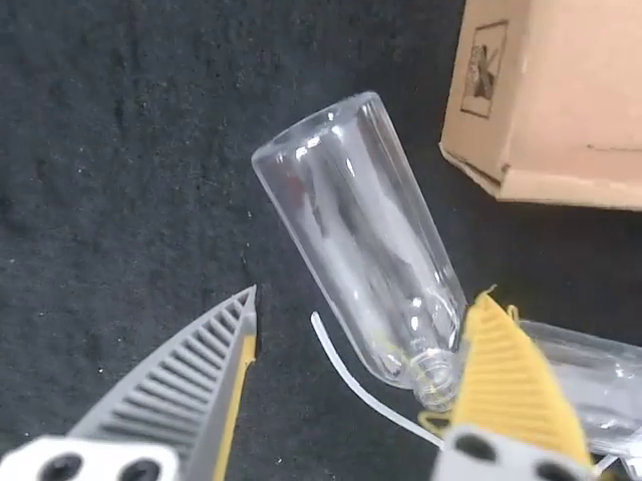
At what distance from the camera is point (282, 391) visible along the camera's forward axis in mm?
194

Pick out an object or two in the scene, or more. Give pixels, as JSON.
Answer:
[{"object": "tilted bottle", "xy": [365, 234]}]

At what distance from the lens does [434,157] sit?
163mm

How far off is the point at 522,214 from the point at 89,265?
0.537ft

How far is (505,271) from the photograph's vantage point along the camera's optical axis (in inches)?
6.97

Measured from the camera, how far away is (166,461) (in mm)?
71

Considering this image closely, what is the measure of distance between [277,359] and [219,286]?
0.132 feet

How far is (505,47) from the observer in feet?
0.364

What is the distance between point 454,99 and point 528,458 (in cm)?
11.1

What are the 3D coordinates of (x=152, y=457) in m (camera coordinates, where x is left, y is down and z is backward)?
(0.024, 0.035, -0.071)

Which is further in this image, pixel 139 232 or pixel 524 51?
pixel 139 232

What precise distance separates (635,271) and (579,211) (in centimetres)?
3.6

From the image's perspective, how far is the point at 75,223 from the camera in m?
0.169

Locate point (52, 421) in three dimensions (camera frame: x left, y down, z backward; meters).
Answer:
(0.111, 0.081, -0.198)

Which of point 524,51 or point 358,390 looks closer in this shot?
point 524,51

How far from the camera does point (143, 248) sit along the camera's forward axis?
0.173 metres

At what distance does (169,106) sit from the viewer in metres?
0.157
